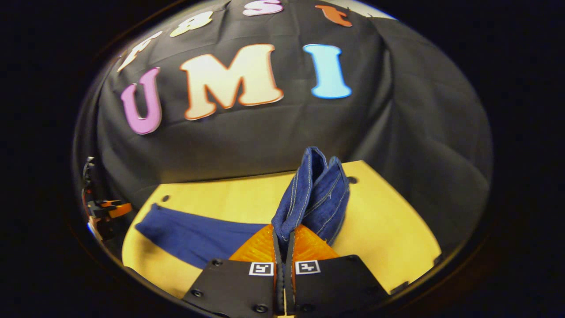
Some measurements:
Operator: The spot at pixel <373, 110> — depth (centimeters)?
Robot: I'd say 48.7 cm.
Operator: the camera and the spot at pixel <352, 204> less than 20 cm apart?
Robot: No.
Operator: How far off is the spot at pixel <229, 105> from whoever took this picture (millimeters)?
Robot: Estimated at 379 mm.
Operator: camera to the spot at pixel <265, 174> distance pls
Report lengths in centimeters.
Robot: The camera is 54.1 cm from the spot at pixel <265, 174>.
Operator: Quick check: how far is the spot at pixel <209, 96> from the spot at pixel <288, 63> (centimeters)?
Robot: Estimated: 26.4 cm.
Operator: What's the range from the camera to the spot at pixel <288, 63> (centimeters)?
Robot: 33.2 cm, roughly.
